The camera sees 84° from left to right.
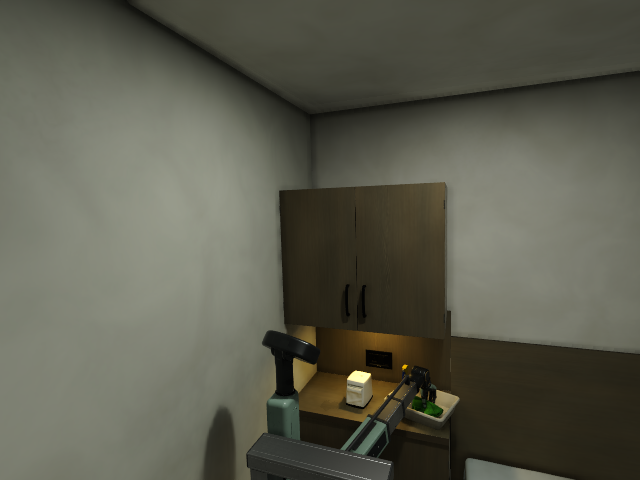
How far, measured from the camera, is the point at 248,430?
1.608m

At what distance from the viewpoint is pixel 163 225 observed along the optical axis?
113.5 cm

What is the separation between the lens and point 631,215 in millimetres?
1722

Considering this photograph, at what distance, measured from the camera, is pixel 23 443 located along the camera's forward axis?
2.525 feet

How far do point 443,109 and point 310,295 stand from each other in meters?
1.268

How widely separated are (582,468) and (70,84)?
108.67 inches

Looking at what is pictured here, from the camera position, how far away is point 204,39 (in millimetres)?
1236

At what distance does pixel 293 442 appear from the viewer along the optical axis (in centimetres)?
111.2

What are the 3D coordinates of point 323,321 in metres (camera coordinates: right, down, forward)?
(0.018, 0.426, 1.847)

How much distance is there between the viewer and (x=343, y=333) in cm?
230.2

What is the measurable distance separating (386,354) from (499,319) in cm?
68.6

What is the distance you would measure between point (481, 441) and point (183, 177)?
2.148 metres

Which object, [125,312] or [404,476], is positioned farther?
[404,476]

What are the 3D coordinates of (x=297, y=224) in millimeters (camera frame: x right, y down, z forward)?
(-118, -81, 1848)

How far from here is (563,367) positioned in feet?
6.139

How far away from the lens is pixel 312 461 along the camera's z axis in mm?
1025

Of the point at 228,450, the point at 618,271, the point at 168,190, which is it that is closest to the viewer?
the point at 168,190

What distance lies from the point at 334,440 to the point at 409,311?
84.2cm

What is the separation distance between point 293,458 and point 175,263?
0.710 metres

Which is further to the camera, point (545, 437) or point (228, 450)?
point (545, 437)

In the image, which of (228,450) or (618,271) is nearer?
(228,450)

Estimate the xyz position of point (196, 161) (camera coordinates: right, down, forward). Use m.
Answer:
(-0.446, -0.284, 1.278)

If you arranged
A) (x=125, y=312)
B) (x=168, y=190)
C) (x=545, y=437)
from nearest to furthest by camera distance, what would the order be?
(x=125, y=312) → (x=168, y=190) → (x=545, y=437)
